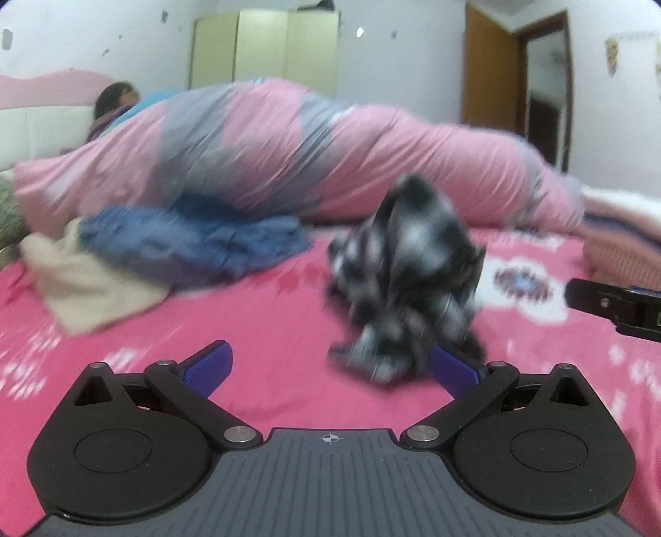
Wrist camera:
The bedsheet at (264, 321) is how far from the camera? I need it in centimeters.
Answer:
35.3 centimeters
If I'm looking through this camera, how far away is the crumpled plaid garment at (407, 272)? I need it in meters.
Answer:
0.246 meters
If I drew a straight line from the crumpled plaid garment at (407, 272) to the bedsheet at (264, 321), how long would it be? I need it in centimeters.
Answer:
18.6 centimeters
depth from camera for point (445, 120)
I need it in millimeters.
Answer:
2151 millimeters
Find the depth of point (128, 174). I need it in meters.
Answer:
0.458 meters
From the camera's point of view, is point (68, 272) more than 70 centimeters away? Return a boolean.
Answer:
false
